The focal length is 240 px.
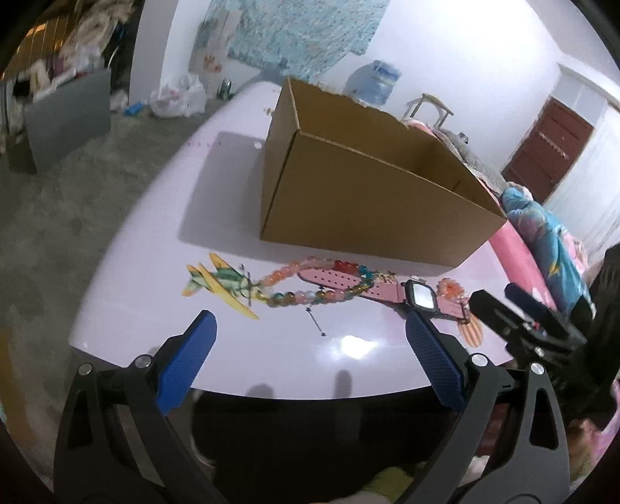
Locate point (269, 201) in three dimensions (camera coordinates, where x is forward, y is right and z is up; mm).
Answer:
(195, -36, 37)

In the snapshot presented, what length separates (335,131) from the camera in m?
0.369

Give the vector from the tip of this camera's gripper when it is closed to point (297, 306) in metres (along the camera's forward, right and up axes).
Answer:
(0.061, -0.012, -0.014)

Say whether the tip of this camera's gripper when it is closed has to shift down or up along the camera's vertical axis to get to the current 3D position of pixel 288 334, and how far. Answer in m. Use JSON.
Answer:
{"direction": "down", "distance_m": 0.032}

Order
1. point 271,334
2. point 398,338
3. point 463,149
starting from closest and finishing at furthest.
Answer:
point 271,334 → point 398,338 → point 463,149

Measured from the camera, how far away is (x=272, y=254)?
0.215 meters

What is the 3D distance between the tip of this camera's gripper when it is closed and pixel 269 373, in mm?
64

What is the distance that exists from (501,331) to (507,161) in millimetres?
3423

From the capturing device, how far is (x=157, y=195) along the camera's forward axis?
20.7 cm

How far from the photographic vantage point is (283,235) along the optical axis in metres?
0.218

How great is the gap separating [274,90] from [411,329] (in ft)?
2.276

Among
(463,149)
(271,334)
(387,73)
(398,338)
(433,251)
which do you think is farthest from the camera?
(387,73)

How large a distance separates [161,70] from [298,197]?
1665 mm

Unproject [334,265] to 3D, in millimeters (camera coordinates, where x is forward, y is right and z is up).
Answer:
(226, 21, -18)

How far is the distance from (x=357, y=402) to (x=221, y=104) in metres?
1.967

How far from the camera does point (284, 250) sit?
0.223 metres

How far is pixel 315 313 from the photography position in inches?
7.56

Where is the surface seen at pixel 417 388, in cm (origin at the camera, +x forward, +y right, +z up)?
(17.6, 9.8, -13.1)

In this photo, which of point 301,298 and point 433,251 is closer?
point 301,298

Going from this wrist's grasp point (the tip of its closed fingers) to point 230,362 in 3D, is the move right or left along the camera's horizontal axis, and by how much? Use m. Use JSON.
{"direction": "left", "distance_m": 0.055}

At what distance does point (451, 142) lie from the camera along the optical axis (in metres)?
0.745

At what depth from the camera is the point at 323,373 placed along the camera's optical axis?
0.529 ft

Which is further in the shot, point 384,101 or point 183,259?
point 384,101

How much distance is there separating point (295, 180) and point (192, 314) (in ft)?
0.410

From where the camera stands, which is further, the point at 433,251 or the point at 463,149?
the point at 463,149

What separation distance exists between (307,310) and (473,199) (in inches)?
11.68

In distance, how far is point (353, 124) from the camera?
36.0cm
